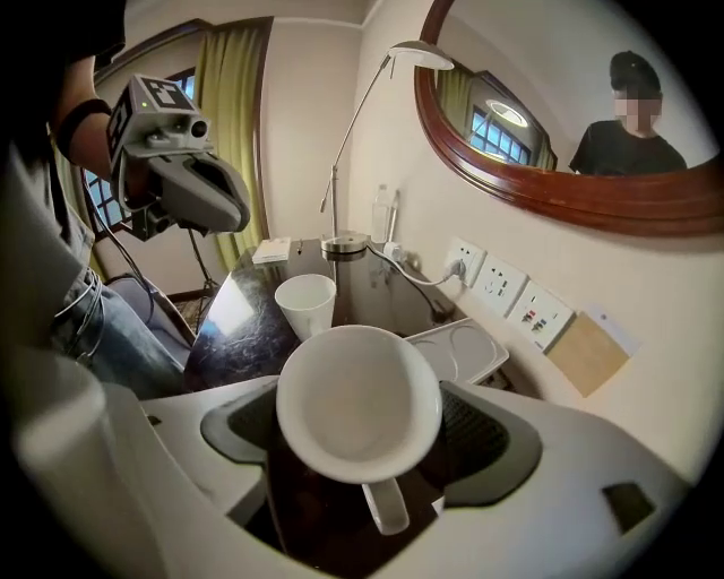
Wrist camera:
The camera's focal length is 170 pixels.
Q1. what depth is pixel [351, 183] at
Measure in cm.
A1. 103.9 centimeters.

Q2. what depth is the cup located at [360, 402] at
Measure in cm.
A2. 9.7 centimeters.

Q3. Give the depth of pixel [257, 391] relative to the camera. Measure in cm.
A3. 7.4 centimeters.

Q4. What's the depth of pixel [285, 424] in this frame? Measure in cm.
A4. 7.3 centimeters.

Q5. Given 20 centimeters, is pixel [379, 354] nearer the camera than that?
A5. Yep.

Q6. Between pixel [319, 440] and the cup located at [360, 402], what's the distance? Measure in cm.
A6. 3.4 centimeters.

